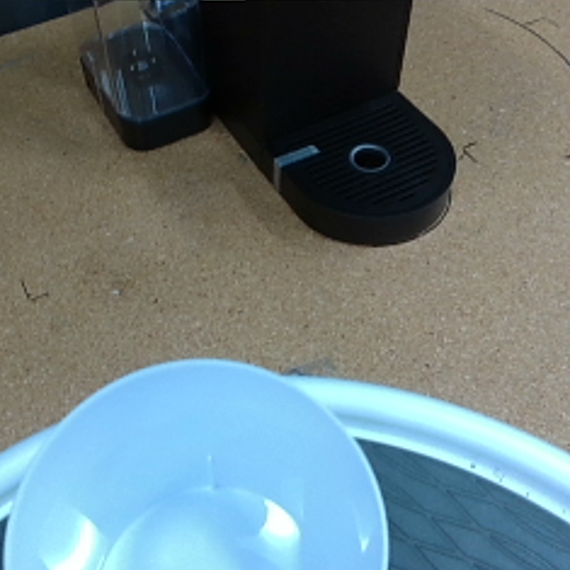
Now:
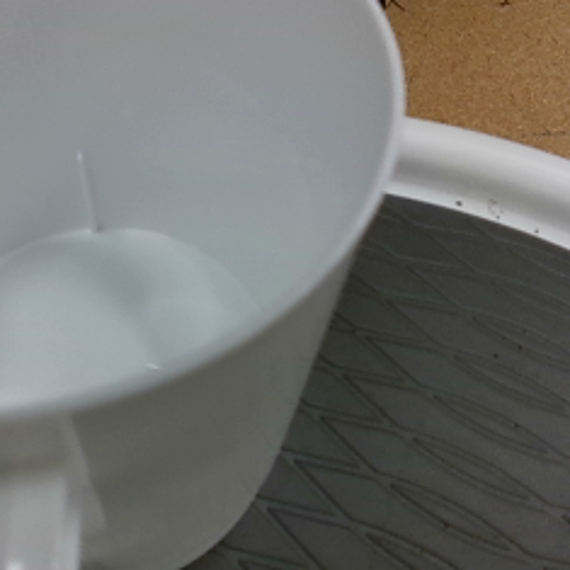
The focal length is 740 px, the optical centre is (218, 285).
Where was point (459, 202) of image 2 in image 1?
[473, 465]
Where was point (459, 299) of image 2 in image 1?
[466, 547]
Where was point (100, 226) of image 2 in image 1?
[217, 485]
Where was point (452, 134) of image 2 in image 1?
[468, 417]
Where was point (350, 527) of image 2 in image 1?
out of view
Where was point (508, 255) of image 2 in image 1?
[505, 513]
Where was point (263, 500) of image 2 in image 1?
out of view
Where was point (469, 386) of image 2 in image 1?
out of view
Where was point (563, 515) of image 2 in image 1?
out of view
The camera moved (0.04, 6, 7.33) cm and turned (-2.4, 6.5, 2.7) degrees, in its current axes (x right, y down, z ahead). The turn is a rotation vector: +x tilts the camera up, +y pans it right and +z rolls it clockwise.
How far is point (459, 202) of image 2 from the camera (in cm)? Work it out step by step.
Same point in image 1: (473, 465)
Lens distortion: small
Corrected for the turn = (473, 465) rotated by (2.4, -6.5, -2.7) degrees = (388, 418)
Disparity in y = 418 - 202 = 216 px
Pixels from centre = 418 - 285 = 133 px
Depth = (focal length · move down - pixels from centre · move ahead) / disparity = (740 · 6 - 133 · 7.33) / 216 = (4440 - 974.89) / 216 = 3465.11 / 216 = 16.0 cm
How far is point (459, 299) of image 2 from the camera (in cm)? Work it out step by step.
Same point in image 1: (466, 547)
Lens distortion: small
Corrected for the turn = (466, 547) rotated by (2.4, -6.5, -2.7) degrees = (384, 496)
Disparity in y = 496 - 299 = 197 px
Pixels from centre = 496 - 285 = 211 px
Depth = (focal length · move down - pixels from centre · move ahead) / disparity = (740 · 6 - 211 · 7.33) / 197 = (4440 - 1546.63) / 197 = 2893.37 / 197 = 14.7 cm
